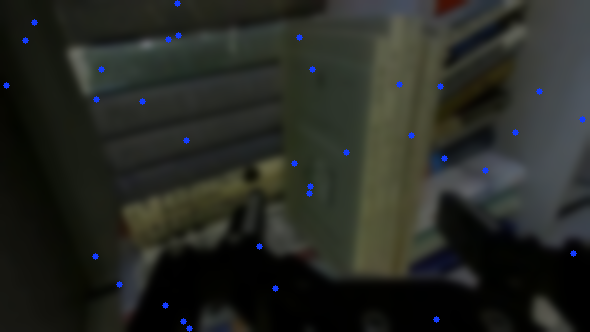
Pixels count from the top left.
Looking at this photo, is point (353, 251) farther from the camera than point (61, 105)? no
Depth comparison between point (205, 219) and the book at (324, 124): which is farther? point (205, 219)
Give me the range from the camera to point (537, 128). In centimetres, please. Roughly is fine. 54
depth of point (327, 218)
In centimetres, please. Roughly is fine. 33
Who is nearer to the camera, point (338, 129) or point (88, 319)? point (338, 129)
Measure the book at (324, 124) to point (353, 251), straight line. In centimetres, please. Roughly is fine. 12
